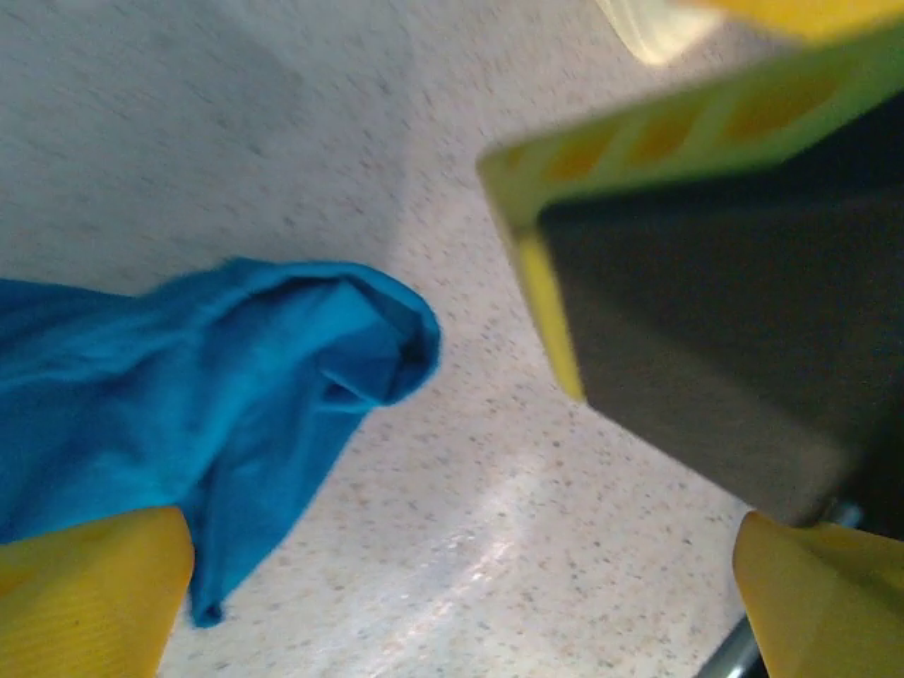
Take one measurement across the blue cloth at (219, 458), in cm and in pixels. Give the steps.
True size ≈ 13.5 cm
Edges: (219, 269), (219, 619)
Size in the image = 619 − 269 = 350 px
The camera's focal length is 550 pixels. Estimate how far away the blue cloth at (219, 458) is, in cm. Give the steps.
Distance from the camera = focal length × true size / size in the image = 550 × 13.5 / 350 = 21.2 cm
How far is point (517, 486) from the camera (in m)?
0.277
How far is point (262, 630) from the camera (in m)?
0.229
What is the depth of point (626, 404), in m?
0.075
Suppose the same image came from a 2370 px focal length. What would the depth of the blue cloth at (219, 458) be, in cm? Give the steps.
Distance from the camera = focal length × true size / size in the image = 2370 × 13.5 / 350 = 91.4 cm
